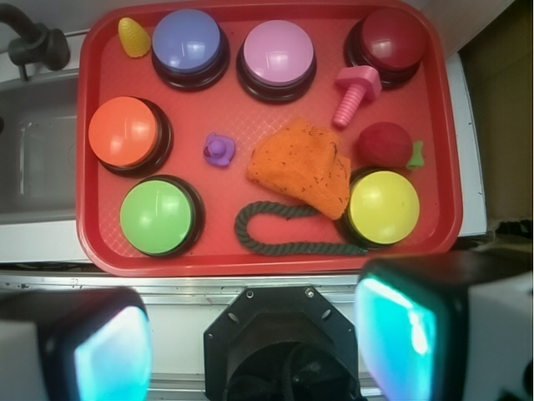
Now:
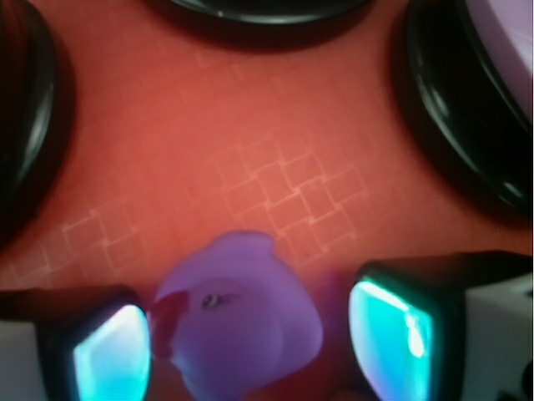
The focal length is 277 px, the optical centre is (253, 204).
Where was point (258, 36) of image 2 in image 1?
[204, 85]
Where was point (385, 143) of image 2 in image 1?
[243, 98]
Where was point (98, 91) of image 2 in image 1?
[173, 114]
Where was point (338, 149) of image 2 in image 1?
[233, 105]
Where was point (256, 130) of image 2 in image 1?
[213, 108]
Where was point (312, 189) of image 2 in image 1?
[230, 116]
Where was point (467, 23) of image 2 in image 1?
[244, 68]
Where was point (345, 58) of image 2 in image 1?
[227, 81]
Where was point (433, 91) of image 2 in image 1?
[246, 84]
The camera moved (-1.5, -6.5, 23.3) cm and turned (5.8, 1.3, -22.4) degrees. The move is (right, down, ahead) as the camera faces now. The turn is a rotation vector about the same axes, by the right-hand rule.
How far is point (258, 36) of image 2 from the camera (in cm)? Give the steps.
Match in image 1: (204, 85)
Lens distortion: small
Corrected for the turn = (204, 85) rotated by (-5.8, -1.3, 22.4) degrees = (242, 106)
Disparity in y = 106 - 36 = 70 px
Pixels from centre = 106 - 204 = -98 px
Depth = (focal length * move down - pixels from centre * move ahead) / disparity = (277 * (-6.5) - (-98) * 23.3) / 70 = (-1800.5 - (-2283.4)) / 70 = 482.9 / 70 = 6.9 cm
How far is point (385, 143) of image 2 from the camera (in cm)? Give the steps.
Match in image 1: (243, 98)
Lens distortion: small
Corrected for the turn = (243, 98) rotated by (-5.8, -1.3, 22.4) degrees = (272, 131)
Disparity in x = 272 - 385 = -113 px
Pixels from centre = 272 - 253 = 19 px
Depth = (focal length * move right - pixels from centre * move ahead) / disparity = (277 * (-1.5) - 19 * 23.3) / (-113) = (-415.5 - 442.7) / (-113) = -858.2 / (-113) = 7.6 cm
